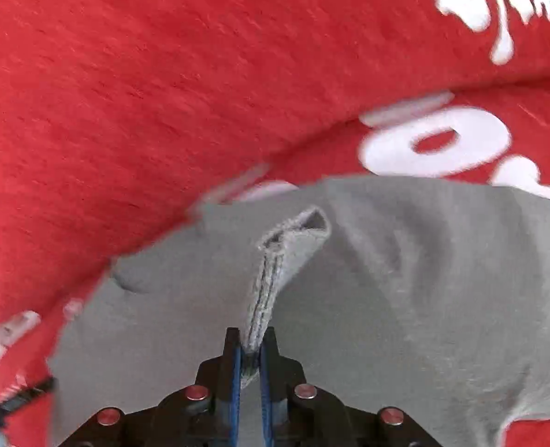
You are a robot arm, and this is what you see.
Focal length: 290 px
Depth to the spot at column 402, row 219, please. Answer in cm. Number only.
19.1
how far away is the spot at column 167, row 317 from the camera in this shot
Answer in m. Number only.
0.237
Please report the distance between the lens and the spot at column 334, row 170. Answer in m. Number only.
0.248
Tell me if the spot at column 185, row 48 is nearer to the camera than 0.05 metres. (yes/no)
no
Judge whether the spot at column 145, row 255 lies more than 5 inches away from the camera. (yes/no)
yes
